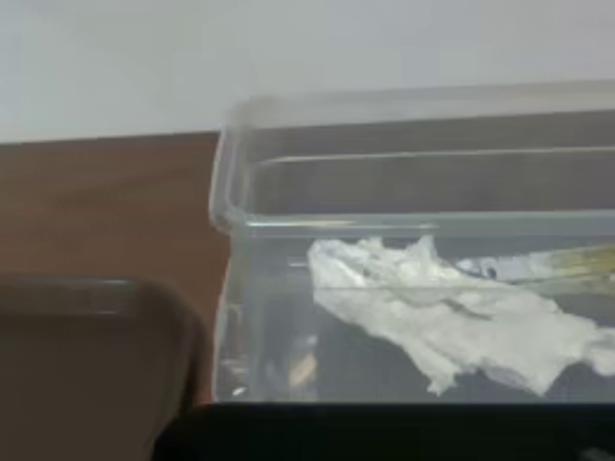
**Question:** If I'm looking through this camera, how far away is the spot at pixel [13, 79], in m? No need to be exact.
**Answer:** About 0.57 meters.

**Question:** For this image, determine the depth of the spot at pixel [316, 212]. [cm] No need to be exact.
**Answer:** About 40 centimeters.

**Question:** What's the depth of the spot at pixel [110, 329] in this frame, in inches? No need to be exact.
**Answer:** About 15 inches.

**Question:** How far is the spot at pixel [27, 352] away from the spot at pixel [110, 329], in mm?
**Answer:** About 44 millimeters.

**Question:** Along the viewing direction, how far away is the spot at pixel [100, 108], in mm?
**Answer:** About 589 millimeters.

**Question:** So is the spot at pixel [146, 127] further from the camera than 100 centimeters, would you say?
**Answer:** No.

